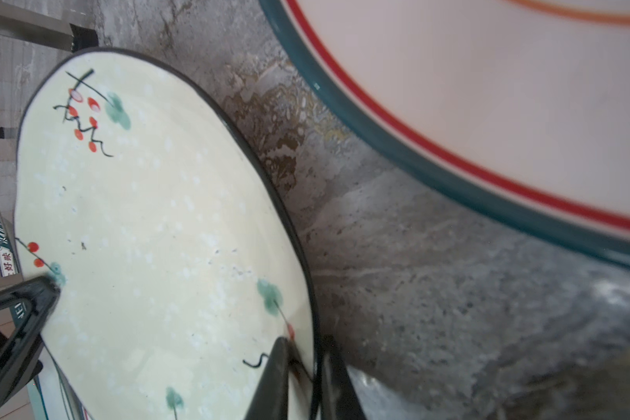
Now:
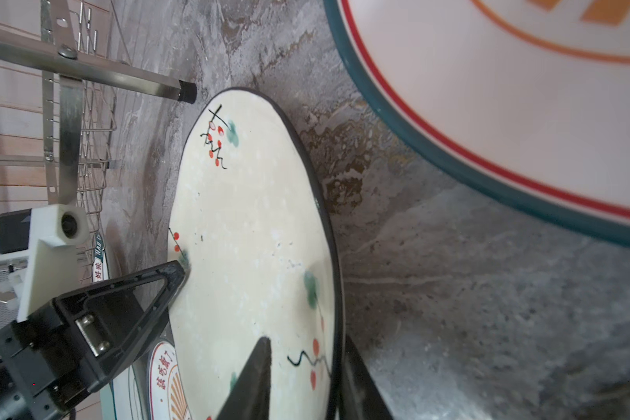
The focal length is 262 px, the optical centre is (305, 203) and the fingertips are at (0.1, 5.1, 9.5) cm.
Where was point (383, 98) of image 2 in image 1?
[323, 71]
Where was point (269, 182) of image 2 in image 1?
[191, 178]
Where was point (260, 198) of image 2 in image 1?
[179, 197]
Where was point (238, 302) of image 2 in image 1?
[162, 316]
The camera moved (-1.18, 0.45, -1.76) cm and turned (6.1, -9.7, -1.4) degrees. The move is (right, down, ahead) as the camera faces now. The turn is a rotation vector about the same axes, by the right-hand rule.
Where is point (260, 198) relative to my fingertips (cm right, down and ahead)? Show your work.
Match in image 1: (179, 197)
Lens distortion: small
With the camera's turn undone = (179, 197) rotated by (-6.1, 9.7, 1.4) degrees = (230, 222)
Shift in x = 230 - 260 = -30 px
Pixels from centre = 230 - 305 = -75 px
Depth = (focal length · move right - pixels from centre · move ahead) / shift = (262 · (-1.18) - (-75) · (-1.76)) / (-30) = (-309.16 - 132) / (-30) = -441.16 / (-30) = 14.7 cm
Right of the camera = (x - centre x) · depth / focal length = (260 - 305) · 14.7 / 262 = -2.5 cm
Down from the camera = (y - centre y) · depth / focal length = (198 - 203) · 14.7 / 262 = -0.3 cm
From the fingertips = (right, down, depth) - fingertips = (-2.5, -0.3, 14.7) - (0.1, 5.1, 9.5) = (-2.6, -5.4, 5.2) cm
Would the fingertips close on that exact spot? no
